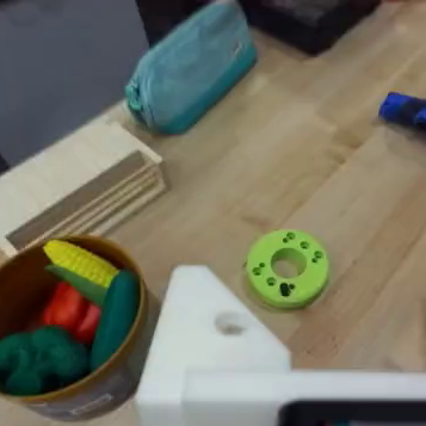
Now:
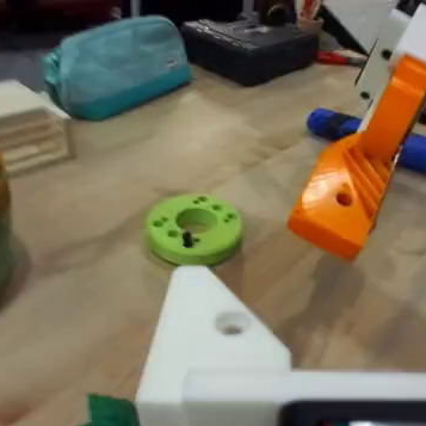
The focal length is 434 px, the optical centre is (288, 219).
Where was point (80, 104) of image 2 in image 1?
[163, 124]
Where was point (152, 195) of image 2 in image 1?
[243, 225]
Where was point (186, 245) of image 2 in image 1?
[284, 294]
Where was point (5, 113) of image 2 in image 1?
[109, 165]
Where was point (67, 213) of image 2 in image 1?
[178, 256]
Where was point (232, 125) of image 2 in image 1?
[304, 120]
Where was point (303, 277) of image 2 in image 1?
[385, 309]
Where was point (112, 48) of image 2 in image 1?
[183, 59]
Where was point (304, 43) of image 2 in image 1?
out of view
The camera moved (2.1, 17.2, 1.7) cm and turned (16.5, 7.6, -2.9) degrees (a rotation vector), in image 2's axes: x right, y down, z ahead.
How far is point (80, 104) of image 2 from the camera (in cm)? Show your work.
In image 1: (163, 124)
Lens distortion: small
Corrected for the turn = (163, 124) rotated by (-16.5, -7.6, 2.9) degrees = (103, 241)
Parallax in y = 241 - 104 = 137 px
Pixels from centre = 241 - 219 = 22 px
Depth = (focal length * move down - pixels from centre * move ahead) / parallax = (434 * 17.2 - 22 * 1.7) / 137 = (7464.8 - 37.4) / 137 = 7427.4 / 137 = 54.2 cm
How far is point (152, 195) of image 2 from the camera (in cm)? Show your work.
In image 1: (243, 225)
Lens distortion: small
Corrected for the turn = (243, 225) rotated by (-16.5, -7.6, 2.9) degrees = (176, 352)
Parallax in y = 352 - 195 = 157 px
Pixels from centre = 352 - 219 = 133 px
Depth = (focal length * move down - pixels from centre * move ahead) / parallax = (434 * 17.2 - 133 * 1.7) / 157 = (7464.8 - 226.1) / 157 = 7238.7 / 157 = 46.1 cm
